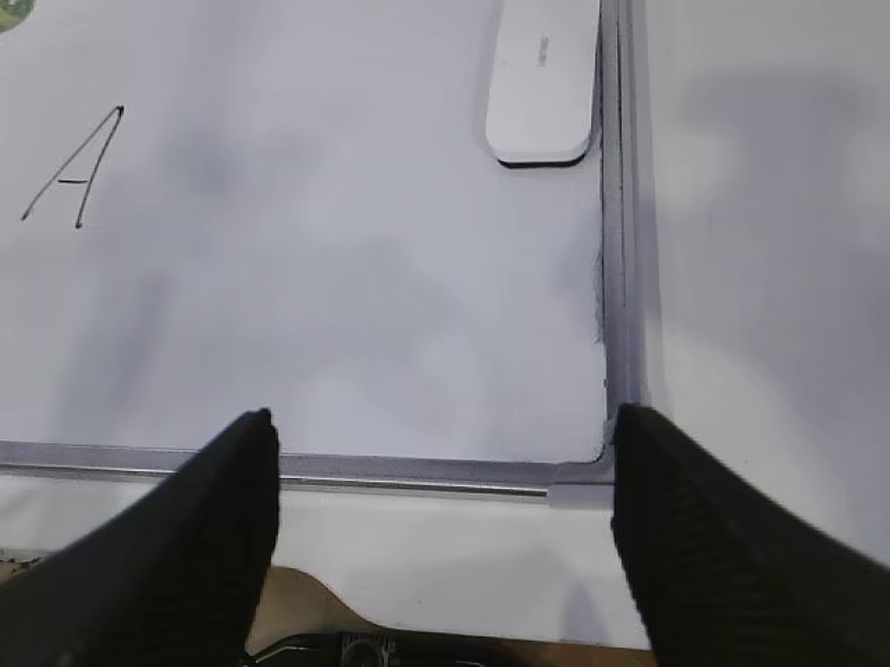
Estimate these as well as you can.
Question: The eraser: how far above or below the gripper axis, as the wrist camera sees it, in cm? Leave out the unit. Use signs: + is down.
Answer: -2.9

Question: How far left or right of the fingertips is the eraser, in cm? Leave out the unit. Positive means right.
Answer: 6.7

Question: Give the along-axis distance from the fingertip plane to the eraser. (Unit: cm) Leave out the unit.
Answer: 32.0

